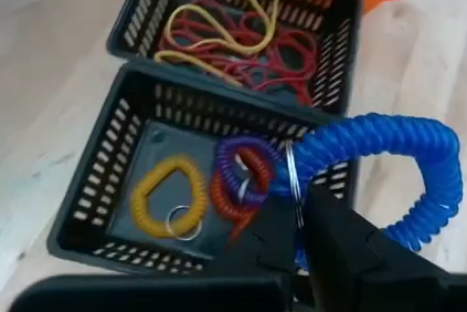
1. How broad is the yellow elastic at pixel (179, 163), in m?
0.051 m
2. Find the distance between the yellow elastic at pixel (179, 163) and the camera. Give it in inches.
9.6 in
